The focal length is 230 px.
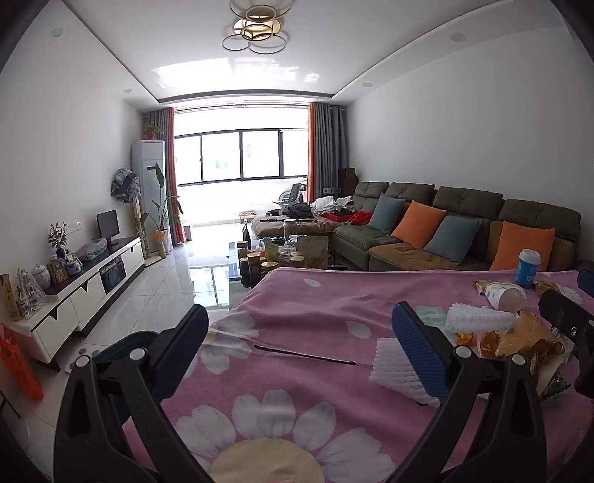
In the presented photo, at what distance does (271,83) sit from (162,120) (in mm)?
1767

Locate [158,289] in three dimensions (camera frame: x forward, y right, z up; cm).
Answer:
(185.5, -136.7, -48.5)

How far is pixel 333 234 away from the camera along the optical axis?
2.350 m

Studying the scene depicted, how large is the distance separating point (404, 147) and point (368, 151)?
77.6cm

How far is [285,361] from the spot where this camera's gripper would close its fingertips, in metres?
0.137

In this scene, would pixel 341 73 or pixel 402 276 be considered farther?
pixel 341 73

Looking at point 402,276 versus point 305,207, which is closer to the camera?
point 402,276

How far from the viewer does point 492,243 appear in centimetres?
107.2

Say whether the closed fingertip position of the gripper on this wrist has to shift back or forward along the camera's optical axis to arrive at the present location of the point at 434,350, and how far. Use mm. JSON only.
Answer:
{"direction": "back", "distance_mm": 68}

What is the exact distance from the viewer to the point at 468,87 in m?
1.223

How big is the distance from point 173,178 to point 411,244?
3254 mm

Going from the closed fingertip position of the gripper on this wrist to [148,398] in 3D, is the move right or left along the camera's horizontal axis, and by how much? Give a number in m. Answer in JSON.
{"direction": "left", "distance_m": 0.042}

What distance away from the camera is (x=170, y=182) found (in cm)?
298.1

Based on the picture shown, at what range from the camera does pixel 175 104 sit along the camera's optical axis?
266.1 centimetres

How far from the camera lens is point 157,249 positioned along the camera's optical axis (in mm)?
2741

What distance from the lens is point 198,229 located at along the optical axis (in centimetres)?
416.2

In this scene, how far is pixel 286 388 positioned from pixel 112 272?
7.204 feet

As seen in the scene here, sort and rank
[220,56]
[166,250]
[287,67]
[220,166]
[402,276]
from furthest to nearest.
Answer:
1. [220,166]
2. [166,250]
3. [287,67]
4. [220,56]
5. [402,276]

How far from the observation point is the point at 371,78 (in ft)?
7.569

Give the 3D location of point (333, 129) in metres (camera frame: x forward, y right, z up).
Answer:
(3.418, 0.536, 1.788)

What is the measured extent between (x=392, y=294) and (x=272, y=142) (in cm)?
479.3

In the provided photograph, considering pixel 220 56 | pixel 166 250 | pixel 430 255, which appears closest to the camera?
pixel 430 255

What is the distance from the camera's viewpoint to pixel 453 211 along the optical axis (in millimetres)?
1482

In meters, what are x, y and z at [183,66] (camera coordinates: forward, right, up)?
(1.707, -1.266, 1.874)

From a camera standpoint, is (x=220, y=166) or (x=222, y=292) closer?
(x=222, y=292)

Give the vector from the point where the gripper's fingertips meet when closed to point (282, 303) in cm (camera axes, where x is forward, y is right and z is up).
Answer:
(21.0, -2.7, -6.4)

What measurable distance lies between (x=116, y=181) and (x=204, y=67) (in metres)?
1.712
